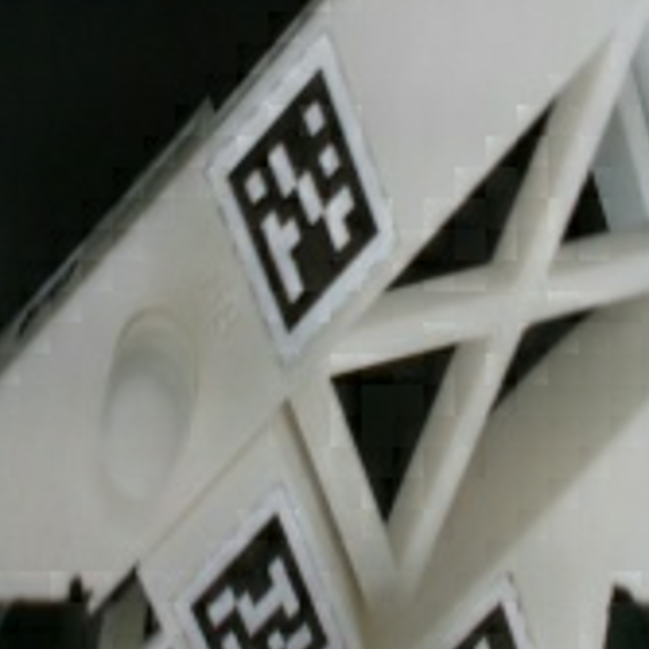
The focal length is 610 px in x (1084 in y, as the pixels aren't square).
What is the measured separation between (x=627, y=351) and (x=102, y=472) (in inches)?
4.29

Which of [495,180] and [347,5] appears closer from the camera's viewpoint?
[347,5]

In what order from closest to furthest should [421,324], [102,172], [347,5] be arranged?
[347,5]
[421,324]
[102,172]

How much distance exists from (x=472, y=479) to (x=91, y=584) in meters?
0.083

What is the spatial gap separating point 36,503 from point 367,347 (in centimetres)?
6.4

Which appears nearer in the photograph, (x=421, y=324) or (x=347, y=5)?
(x=347, y=5)

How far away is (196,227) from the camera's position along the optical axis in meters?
0.107

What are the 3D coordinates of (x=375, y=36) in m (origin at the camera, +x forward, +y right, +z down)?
(0.105, 0.009, -0.028)

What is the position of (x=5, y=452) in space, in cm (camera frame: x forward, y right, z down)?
(10.8, -5.7, 1.3)

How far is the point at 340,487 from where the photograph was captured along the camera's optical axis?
0.128m

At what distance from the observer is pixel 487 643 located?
127 mm

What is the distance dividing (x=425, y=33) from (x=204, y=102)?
10.9cm

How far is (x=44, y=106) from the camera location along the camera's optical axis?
0.638 feet

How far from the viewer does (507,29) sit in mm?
108

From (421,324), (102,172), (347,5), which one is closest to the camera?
(347,5)

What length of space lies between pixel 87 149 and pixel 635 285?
0.160m

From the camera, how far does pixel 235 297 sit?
10.9 centimetres

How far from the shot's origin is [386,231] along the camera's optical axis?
111mm

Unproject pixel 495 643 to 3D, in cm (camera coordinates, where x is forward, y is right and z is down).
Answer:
(12.7, 3.5, 3.7)

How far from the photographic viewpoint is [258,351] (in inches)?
4.39

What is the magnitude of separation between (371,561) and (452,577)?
1.7cm

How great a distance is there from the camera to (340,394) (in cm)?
22.1

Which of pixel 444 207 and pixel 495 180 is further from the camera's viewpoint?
pixel 495 180
